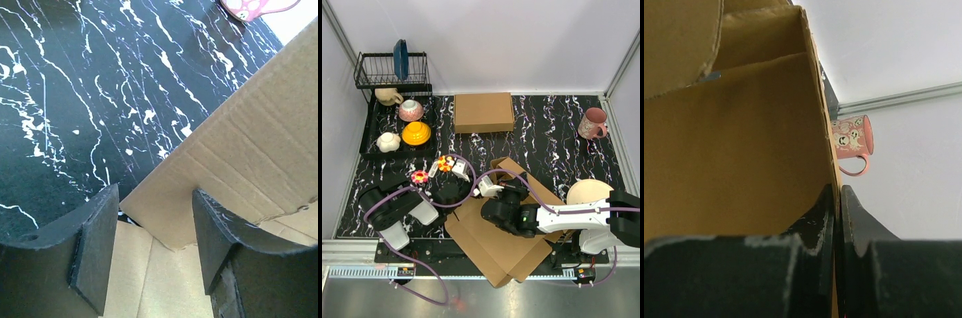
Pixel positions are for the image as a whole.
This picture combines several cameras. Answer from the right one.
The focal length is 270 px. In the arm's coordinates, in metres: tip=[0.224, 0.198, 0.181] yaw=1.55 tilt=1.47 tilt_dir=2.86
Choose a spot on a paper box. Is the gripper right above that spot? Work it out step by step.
Paper box: pixel (720, 159)
Spot straight below the gripper: (761, 199)
Gap right in the image ≈ -0.014 m
Gap up in the image ≈ 0.024 m
Image right, in the arm's axes = (cos(yaw), sin(yaw)) = (cos(1.55), sin(1.55)) = (0.021, 1.000)
Image up, in the arm's axes = (-sin(yaw), cos(yaw)) = (-1.000, 0.021)
Move = gap right × image right + gap up × image up = -0.014 × (0.021, 1.000) + 0.024 × (-1.000, 0.021) = (-0.024, -0.013) m
New position = tip + move = (0.224, 0.198) + (-0.024, -0.013) = (0.200, 0.185) m
Distance to move = √((-0.024)² + (-0.013)²) = 0.027 m
Lined up (within 0.02 m)? 0.027 ≥ 0.02, so no
